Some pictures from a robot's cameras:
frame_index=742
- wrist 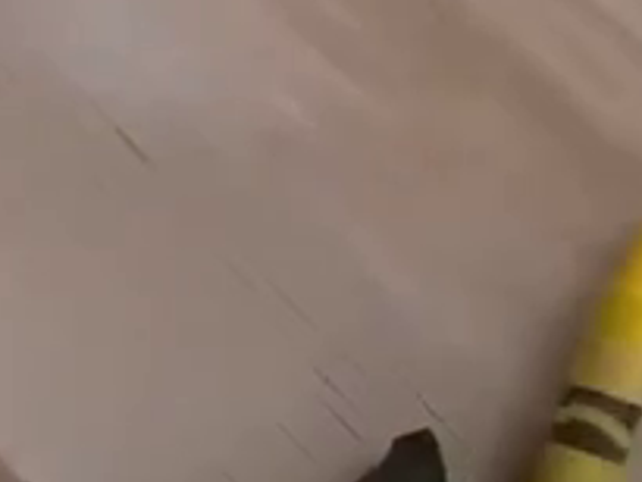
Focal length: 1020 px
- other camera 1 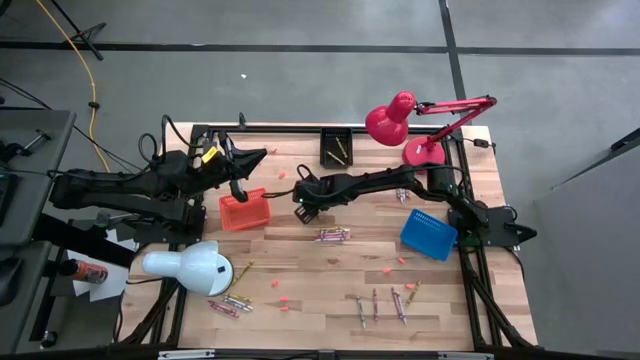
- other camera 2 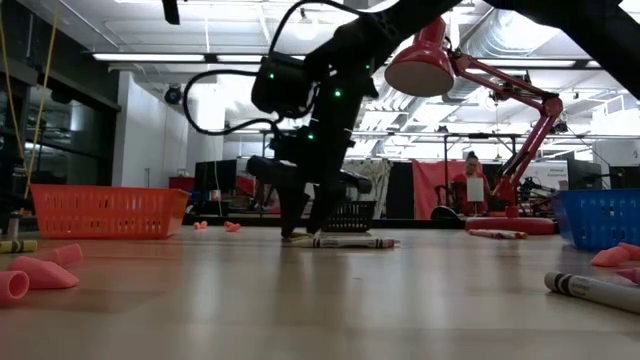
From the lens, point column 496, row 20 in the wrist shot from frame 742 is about 108mm away.
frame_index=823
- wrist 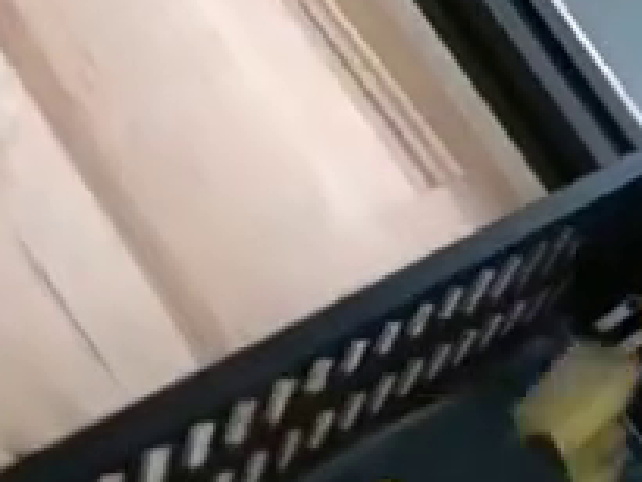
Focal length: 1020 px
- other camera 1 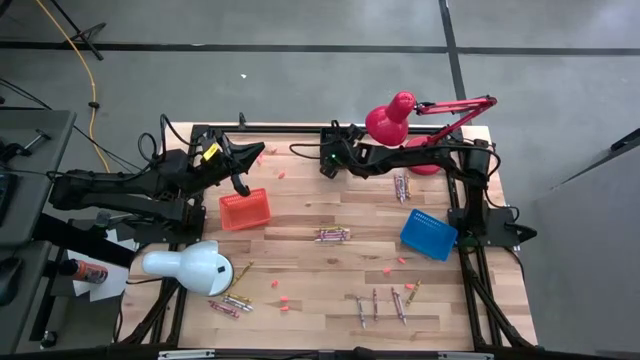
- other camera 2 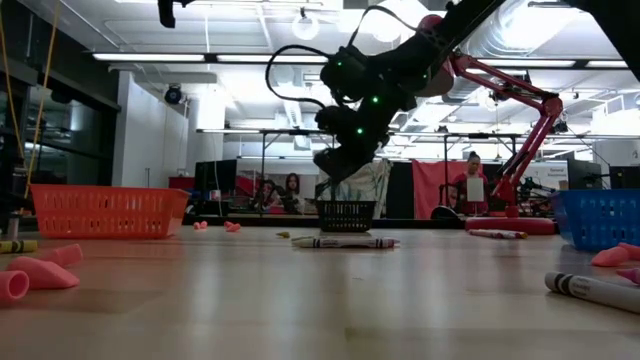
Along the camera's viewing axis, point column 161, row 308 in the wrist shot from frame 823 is 201mm out.
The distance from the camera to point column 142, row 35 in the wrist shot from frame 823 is 228mm.
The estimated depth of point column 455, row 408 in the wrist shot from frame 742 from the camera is 105mm.
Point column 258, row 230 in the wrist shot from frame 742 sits 112mm from the camera.
